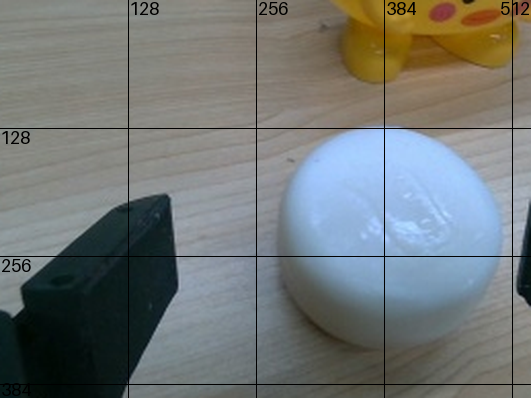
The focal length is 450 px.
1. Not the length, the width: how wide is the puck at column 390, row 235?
about 0.061m
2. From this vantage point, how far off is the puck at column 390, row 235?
about 0.118m
